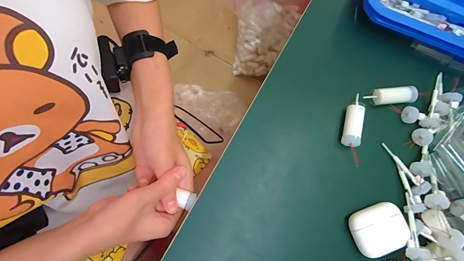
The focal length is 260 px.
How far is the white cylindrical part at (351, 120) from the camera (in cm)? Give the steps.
Opposite edges: (359, 93), (349, 147)
Actual span ≈ 6.6 cm
Span in the image = √((359 − 349)² + (147 − 93)²) = 55 px
Depth = focal length × actual span ÷ span in the image = 260 × 6.6 ÷ 55 = 31.2 cm
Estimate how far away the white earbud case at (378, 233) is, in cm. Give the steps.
Opposite edges: (354, 240), (404, 218)
Actual span ≈ 5.9 cm
Span in the image = √((404 − 354)² + (240 − 218)²) = 55 px
Depth = focal length × actual span ÷ span in the image = 260 × 5.9 ÷ 55 = 27.9 cm
